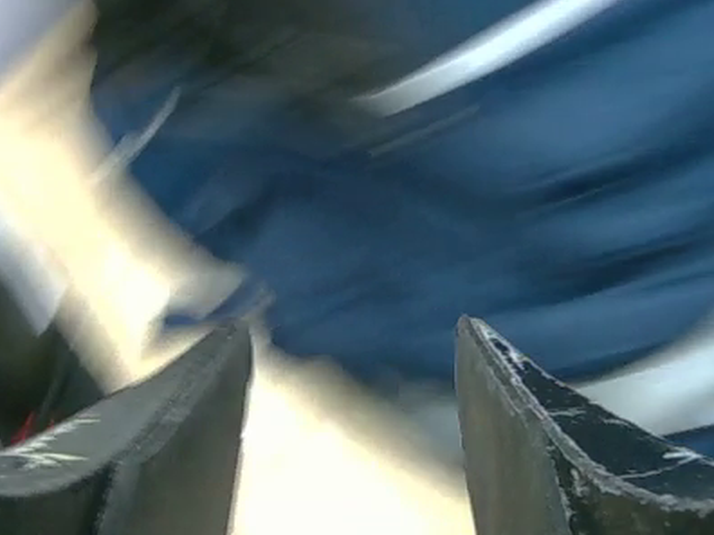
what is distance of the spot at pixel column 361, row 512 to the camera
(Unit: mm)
358 mm.
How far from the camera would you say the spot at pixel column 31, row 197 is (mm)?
501 mm.
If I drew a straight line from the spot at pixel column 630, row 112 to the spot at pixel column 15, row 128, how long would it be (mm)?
454 mm.
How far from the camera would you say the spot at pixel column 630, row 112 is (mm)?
261 mm.
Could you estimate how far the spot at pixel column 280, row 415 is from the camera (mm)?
388 mm.
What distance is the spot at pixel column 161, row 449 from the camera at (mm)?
85 mm.
